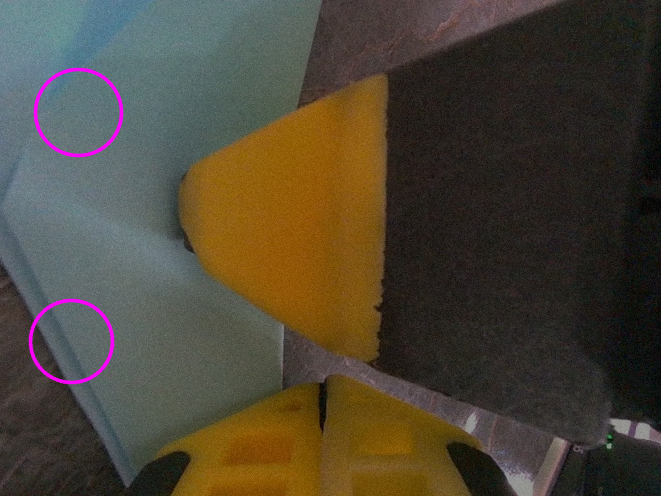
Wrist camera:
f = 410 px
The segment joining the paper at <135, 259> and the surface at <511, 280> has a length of 5.7cm.
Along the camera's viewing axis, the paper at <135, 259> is 6.7cm out.
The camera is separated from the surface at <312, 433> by 6.8cm.
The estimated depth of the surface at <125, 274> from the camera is 6.6cm.
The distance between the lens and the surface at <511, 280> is 4.8cm.
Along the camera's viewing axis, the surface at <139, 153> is 6.5cm out.
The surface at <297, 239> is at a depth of 5.1cm.
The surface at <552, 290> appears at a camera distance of 4.8cm.
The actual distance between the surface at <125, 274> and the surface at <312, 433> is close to 4.0cm.
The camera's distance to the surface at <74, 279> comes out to 6.1cm.
